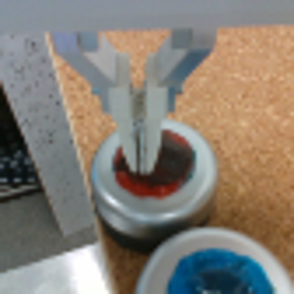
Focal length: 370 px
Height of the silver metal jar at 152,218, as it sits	0.038 m
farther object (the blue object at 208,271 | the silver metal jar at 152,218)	the silver metal jar
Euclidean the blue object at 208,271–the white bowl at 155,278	0.022 m
